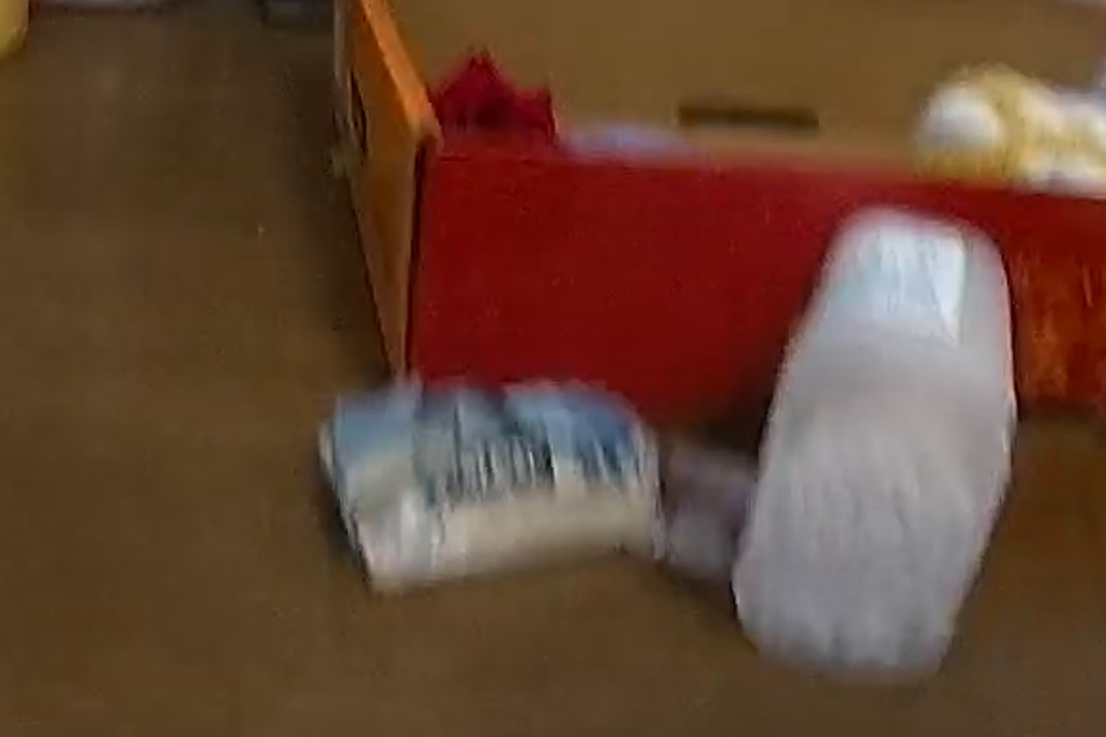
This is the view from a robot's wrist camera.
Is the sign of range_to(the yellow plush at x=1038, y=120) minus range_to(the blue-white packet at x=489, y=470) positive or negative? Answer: positive
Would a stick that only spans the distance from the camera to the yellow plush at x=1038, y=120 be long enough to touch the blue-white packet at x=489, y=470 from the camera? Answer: yes
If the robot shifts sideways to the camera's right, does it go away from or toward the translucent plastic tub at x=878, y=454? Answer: toward
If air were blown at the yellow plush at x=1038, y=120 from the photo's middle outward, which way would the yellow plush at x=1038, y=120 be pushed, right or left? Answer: right
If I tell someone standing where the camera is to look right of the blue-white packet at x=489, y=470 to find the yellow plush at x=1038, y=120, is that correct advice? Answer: yes
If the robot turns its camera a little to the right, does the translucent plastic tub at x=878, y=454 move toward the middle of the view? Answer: yes
